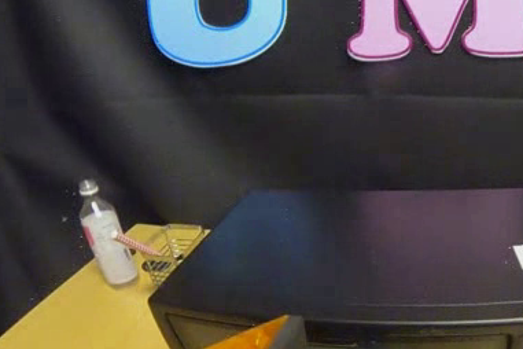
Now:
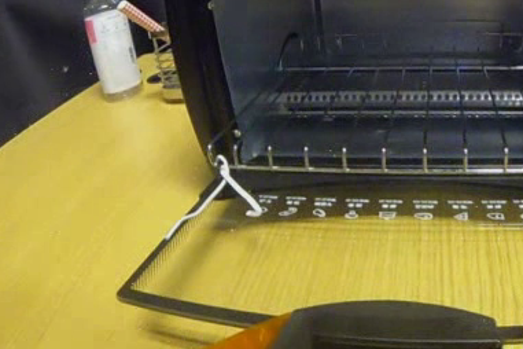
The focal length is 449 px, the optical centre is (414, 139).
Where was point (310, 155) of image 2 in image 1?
out of view
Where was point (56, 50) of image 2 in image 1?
[57, 205]
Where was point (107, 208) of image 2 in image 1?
out of view
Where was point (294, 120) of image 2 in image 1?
out of view
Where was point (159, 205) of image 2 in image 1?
out of view
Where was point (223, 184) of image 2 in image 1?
out of view
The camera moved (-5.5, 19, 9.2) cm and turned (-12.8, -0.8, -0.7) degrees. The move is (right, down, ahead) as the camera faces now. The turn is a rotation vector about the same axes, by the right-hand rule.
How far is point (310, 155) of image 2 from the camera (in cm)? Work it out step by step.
Same point in image 1: out of view, so can't triangulate
Depth ≈ 28.6 cm
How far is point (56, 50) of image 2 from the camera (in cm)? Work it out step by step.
Same point in image 1: (57, 205)
Lens distortion: too large to triangulate
Depth ≈ 69.1 cm
